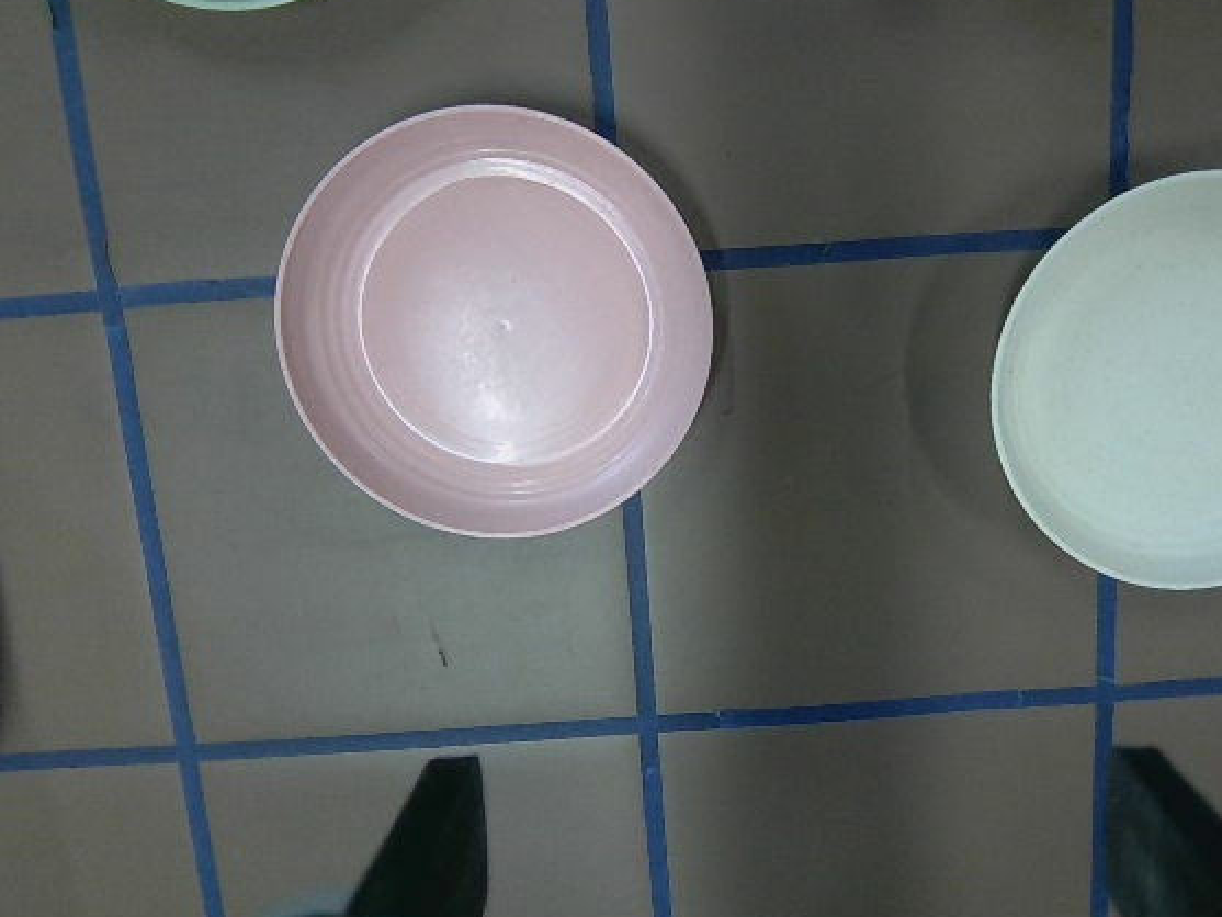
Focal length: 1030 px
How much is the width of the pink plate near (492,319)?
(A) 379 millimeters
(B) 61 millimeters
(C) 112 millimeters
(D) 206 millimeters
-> (D)
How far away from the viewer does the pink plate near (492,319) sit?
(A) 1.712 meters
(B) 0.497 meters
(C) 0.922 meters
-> (B)
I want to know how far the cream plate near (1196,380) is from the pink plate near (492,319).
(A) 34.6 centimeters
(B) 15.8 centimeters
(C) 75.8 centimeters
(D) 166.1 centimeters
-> (A)
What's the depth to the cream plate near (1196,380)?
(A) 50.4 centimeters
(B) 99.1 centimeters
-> (A)
